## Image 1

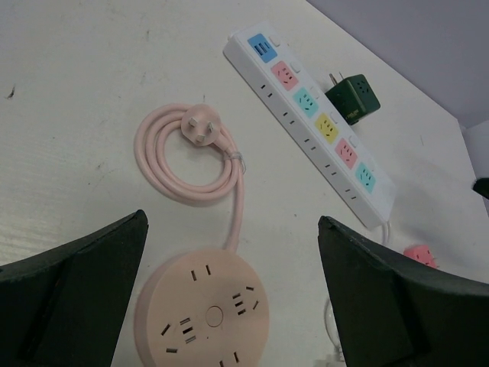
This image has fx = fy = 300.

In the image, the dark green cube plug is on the right.
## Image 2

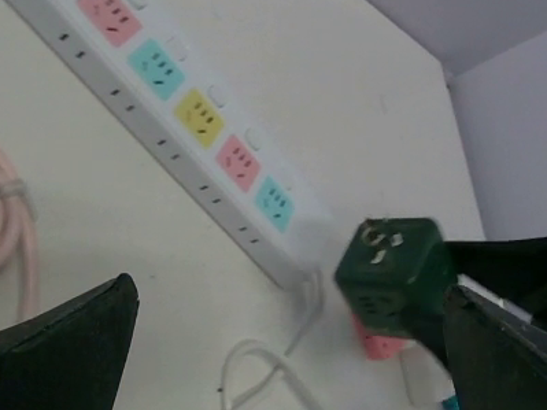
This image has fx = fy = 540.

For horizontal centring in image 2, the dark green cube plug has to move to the left.
